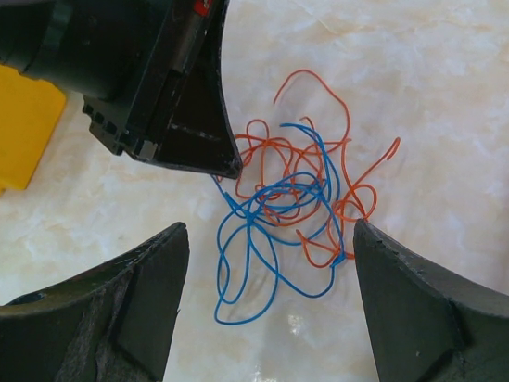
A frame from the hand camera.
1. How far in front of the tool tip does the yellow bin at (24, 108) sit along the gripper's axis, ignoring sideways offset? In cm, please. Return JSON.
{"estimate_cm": 16.6}
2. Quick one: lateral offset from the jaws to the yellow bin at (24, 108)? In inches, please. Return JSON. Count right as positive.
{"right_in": -8.5}
